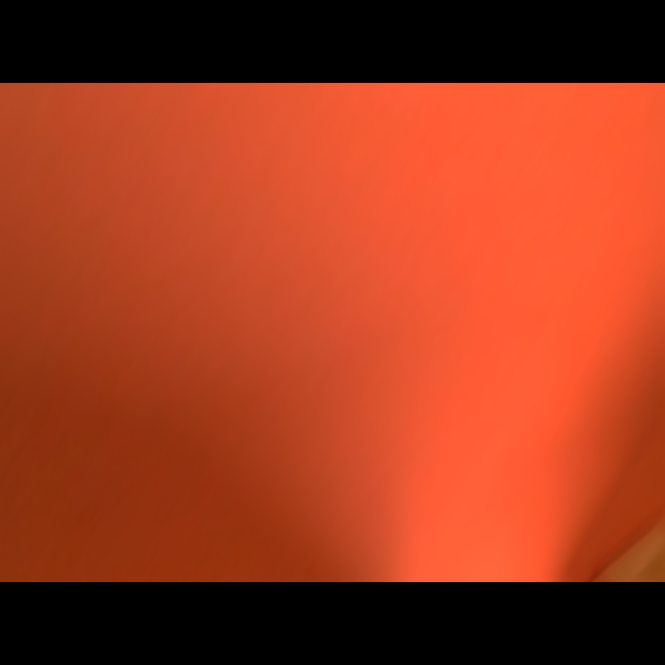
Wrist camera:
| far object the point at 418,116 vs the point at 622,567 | the point at 622,567 |
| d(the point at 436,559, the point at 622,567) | 1.5 in |
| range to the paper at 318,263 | 3.0 in |
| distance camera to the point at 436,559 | 3.8 in |
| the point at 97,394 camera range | 2.6 in |
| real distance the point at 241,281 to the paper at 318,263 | 0.3 in |
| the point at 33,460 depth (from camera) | 2.5 in |
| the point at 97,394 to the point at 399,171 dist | 1.3 in |
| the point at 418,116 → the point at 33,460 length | 1.8 in |
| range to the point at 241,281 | 2.8 in |
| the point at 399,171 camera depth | 3.2 in |
